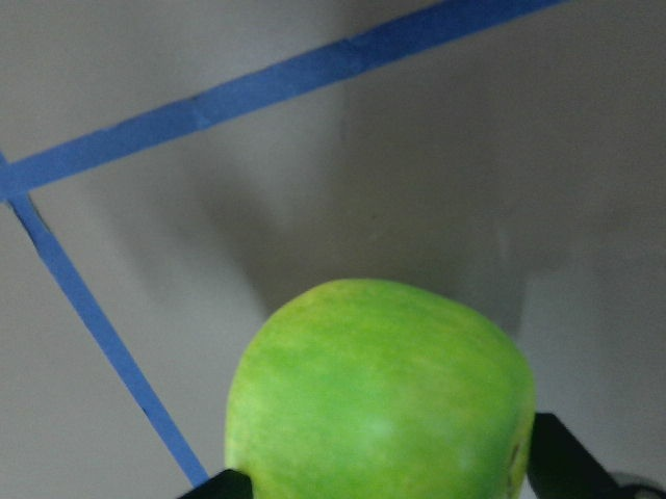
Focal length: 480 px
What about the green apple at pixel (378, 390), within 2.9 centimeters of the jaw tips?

Nope.

